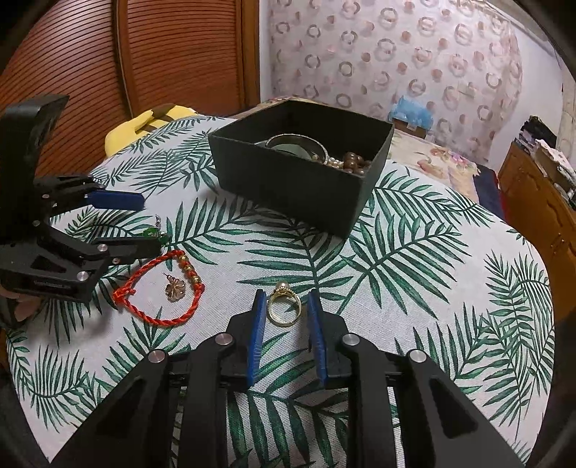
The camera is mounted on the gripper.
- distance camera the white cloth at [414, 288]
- 13.2 cm
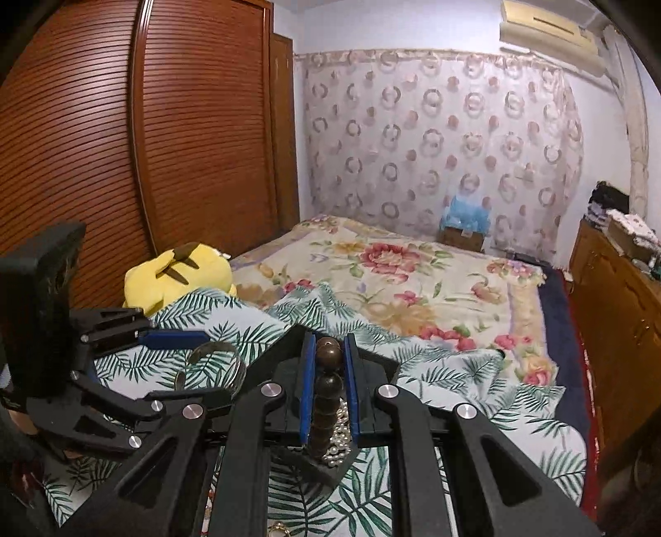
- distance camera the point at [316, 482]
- 17.5 cm
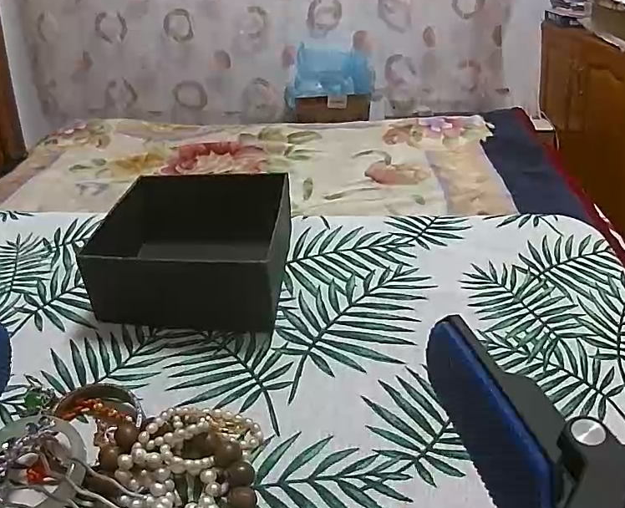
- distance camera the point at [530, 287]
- 35.4 cm
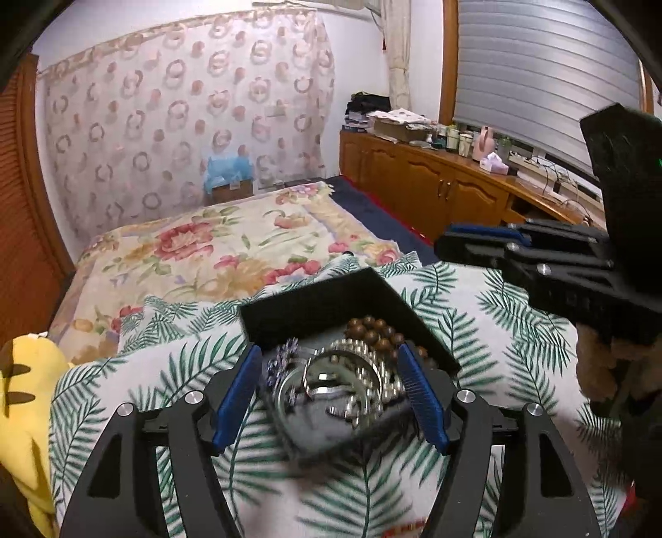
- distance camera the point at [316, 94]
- 159.1 cm
